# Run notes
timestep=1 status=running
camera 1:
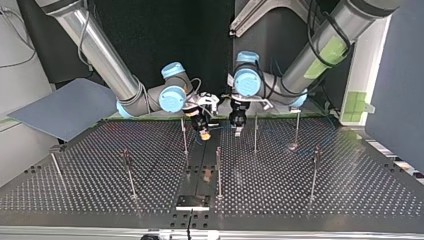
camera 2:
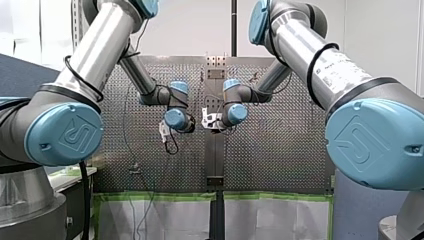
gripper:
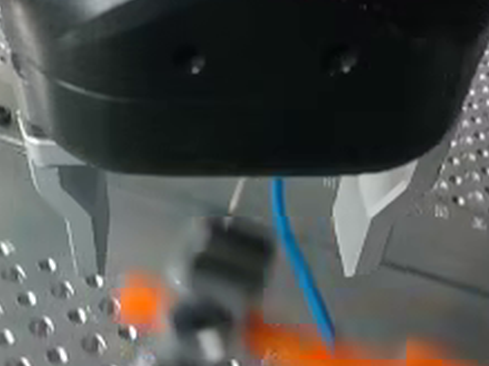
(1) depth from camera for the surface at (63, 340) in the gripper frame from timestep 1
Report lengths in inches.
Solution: 9 inches
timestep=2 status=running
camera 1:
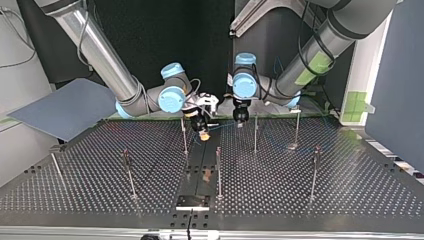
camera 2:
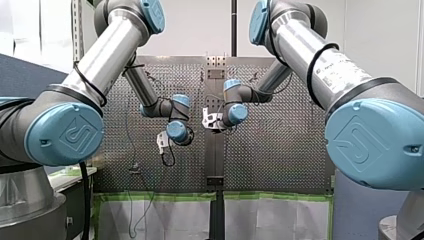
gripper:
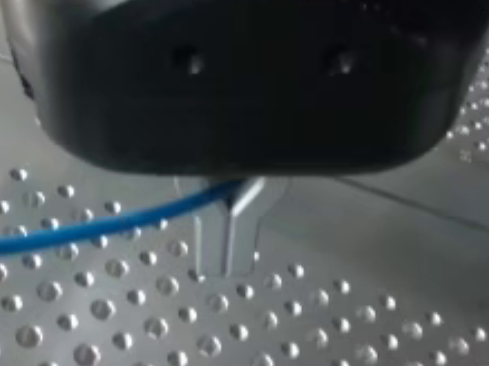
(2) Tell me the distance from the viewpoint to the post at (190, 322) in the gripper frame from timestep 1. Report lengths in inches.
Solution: 10 inches
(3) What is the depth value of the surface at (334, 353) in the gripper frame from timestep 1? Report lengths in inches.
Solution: 11 inches
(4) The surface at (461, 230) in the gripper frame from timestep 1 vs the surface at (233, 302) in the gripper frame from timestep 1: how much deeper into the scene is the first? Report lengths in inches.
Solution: 3 inches
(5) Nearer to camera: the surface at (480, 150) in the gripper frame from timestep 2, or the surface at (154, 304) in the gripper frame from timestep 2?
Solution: The surface at (154, 304) in the gripper frame from timestep 2
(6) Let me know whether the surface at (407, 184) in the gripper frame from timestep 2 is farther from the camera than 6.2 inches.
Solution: Yes
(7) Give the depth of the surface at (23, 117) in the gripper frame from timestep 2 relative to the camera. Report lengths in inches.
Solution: 11 inches
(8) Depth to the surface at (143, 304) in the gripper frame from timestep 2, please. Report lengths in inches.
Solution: 10 inches
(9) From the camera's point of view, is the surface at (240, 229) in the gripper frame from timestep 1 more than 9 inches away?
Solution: Yes
